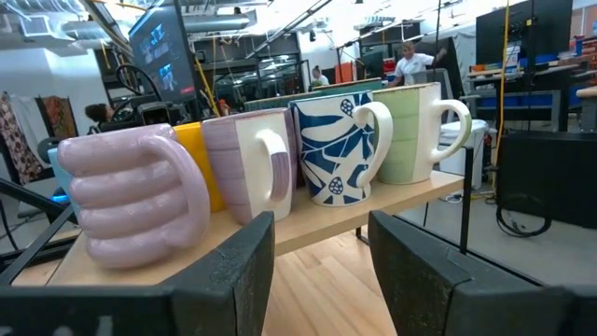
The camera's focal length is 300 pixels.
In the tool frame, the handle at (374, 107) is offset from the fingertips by 5.4 cm to the right, 1.5 cm up and 15.8 cm forward.
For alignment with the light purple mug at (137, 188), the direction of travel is left.
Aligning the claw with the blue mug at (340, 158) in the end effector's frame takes 3.0 cm to the right and 3.4 cm down.
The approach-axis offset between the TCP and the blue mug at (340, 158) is 17.3 cm.
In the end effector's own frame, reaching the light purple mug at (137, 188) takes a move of 12.7 cm to the left, 3.4 cm down and 10.4 cm forward.
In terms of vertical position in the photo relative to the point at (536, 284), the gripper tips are further up.
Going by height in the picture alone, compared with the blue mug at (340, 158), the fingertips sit lower.
